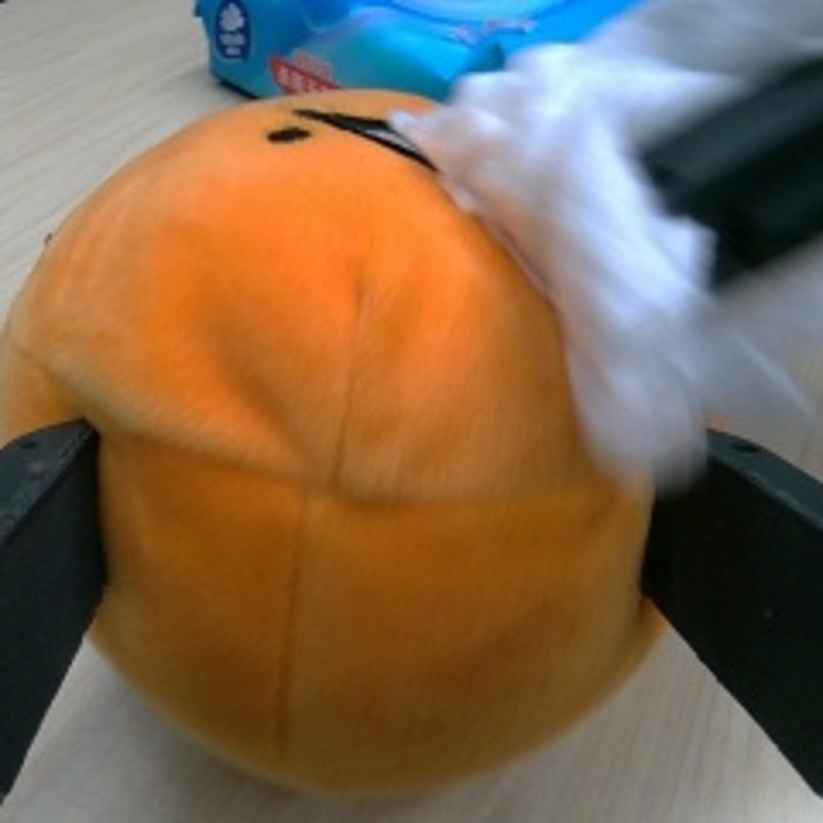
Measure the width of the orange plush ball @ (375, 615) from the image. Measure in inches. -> 2.2 inches
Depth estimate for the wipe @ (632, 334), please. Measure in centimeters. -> 8.1 centimeters
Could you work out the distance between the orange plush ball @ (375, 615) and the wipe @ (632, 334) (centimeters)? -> 4.1 centimeters
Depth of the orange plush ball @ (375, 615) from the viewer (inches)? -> 3.0 inches
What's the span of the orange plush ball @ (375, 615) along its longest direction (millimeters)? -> 83 millimeters
